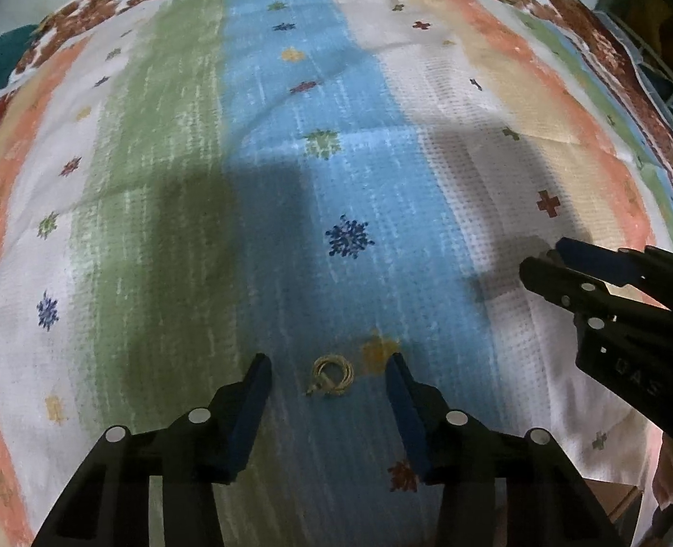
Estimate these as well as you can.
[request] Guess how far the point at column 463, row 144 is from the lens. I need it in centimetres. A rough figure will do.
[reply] Depth: 17 cm.
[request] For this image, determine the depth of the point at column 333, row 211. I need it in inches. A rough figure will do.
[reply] Approximately 6 in.
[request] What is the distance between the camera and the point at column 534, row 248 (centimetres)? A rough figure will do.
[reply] Approximately 15 cm.
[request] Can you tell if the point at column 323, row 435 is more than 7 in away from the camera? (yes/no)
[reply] no
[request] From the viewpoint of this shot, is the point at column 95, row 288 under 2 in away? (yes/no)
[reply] no
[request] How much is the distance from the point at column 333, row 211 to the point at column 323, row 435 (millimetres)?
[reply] Close to 105 mm.
